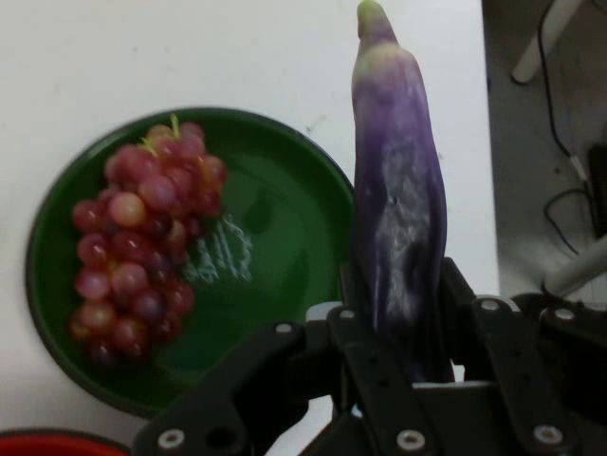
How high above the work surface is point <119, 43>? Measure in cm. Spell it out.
zero centimetres
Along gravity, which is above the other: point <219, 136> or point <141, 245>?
point <141, 245>
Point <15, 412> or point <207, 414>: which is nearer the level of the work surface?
point <15, 412>
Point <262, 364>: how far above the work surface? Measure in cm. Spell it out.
twenty-five centimetres
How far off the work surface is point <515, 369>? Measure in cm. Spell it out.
twenty-seven centimetres
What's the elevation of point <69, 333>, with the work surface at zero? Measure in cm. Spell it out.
two centimetres
